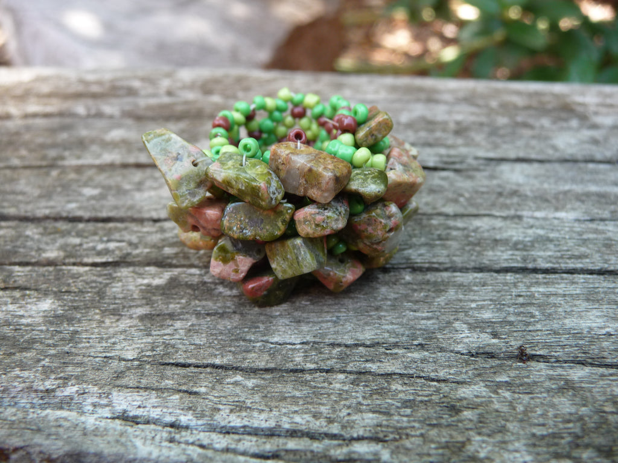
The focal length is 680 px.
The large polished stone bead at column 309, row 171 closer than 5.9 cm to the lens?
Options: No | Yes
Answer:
No
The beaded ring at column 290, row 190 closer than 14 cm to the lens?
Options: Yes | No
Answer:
Yes
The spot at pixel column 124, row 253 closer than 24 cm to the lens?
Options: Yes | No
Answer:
Yes
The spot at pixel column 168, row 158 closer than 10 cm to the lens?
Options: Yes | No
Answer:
Yes
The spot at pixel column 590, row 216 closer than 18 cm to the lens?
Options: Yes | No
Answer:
Yes
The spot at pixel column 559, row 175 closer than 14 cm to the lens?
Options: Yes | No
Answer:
Yes
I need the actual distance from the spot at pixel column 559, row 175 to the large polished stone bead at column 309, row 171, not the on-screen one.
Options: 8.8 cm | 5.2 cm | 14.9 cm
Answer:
5.2 cm
